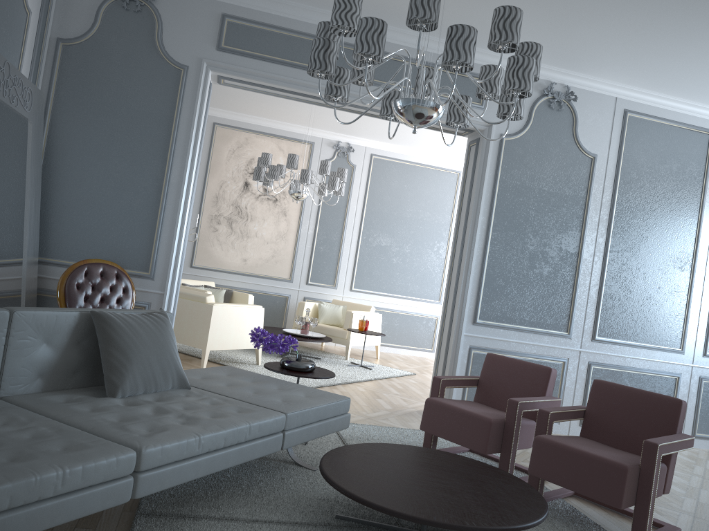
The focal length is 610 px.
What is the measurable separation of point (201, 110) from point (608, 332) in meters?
3.47

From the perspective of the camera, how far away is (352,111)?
459cm

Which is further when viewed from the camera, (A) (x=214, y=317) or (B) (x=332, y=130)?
(B) (x=332, y=130)

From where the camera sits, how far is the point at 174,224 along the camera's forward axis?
161 inches

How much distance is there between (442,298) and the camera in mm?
8356

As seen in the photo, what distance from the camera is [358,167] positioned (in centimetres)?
809

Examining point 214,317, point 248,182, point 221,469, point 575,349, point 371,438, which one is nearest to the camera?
point 221,469

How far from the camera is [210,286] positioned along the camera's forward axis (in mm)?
7242

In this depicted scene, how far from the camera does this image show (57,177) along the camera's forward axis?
392 cm

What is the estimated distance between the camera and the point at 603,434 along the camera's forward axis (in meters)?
3.11

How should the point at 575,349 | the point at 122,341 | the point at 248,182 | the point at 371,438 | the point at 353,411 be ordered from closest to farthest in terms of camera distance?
the point at 122,341 < the point at 371,438 < the point at 353,411 < the point at 575,349 < the point at 248,182

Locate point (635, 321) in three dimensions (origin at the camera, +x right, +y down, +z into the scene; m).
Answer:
(2.22, 0.53, 4.86)

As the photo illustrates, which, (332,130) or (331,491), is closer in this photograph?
(331,491)

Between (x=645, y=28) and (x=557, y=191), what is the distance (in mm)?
1320

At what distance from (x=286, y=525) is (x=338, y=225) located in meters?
5.91

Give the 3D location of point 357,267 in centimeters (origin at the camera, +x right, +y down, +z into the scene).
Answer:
(4, 16, 810)

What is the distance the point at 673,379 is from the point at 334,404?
11.0 ft

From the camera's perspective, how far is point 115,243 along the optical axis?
4.00 metres

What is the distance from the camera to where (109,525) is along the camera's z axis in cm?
211

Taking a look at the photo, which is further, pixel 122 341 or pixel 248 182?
pixel 248 182

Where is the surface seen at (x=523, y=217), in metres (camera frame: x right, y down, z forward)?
(1.27, -0.28, 4.64)

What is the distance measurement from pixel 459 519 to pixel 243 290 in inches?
237

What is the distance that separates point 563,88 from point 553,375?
2364 mm
